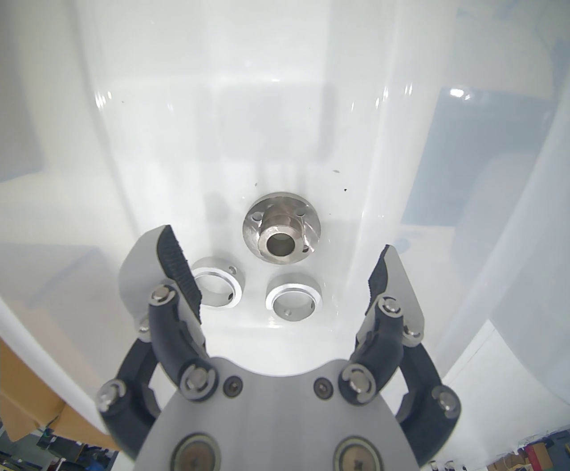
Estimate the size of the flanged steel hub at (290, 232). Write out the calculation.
Real size ≈ 5.2 cm
Edge pixels: (248, 211), (316, 245)
Apparent size = √((316 − 248)² + (245 − 211)²) = 76 px
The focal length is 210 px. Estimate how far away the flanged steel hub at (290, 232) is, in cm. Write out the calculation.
Distance from the camera = focal length × real size / apparent size = 210 × 5.2 / 76 = 14.4 cm
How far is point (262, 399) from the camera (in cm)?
5.5
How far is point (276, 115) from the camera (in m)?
0.125
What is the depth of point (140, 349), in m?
0.078
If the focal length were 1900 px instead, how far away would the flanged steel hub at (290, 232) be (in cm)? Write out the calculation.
Distance from the camera = focal length × real size / apparent size = 1900 × 5.2 / 76 = 130.0 cm
